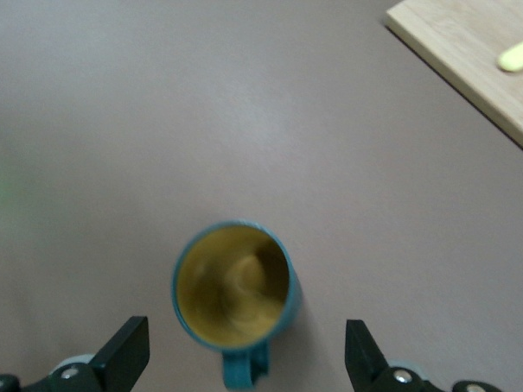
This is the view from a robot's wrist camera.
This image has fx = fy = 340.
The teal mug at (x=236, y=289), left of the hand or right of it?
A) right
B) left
B
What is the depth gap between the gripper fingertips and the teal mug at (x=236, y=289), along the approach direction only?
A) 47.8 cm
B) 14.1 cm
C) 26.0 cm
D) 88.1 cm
B
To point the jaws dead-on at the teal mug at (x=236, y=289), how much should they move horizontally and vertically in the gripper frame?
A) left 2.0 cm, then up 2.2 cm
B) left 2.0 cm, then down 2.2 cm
B
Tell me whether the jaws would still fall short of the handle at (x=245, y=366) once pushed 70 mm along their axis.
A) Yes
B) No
B
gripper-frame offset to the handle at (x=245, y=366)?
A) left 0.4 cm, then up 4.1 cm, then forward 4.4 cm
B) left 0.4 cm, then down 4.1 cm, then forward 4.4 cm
B
